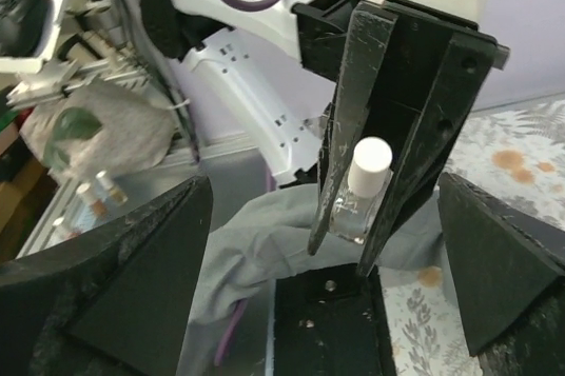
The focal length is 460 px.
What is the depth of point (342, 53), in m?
0.35
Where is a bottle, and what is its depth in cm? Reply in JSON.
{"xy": [363, 189], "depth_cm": 19.4}
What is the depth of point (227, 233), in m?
0.46
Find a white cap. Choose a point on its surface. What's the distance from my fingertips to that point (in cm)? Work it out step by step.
Where the fingertips would meet: at (323, 184), depth ≈ 14.9 cm
White cap: at (372, 154), depth ≈ 18.4 cm
Ahead = object depth − fingertip depth = 18.4 − 14.9 = 3.5 cm
Right of the fingertips ≈ 2.0 cm
Down from the fingertips ≈ -0.8 cm
Distance = √(ahead² + right² + down²) = √(3.5² + 2.0² + (-0.8)²) = 4.1 cm
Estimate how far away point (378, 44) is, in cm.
21.9
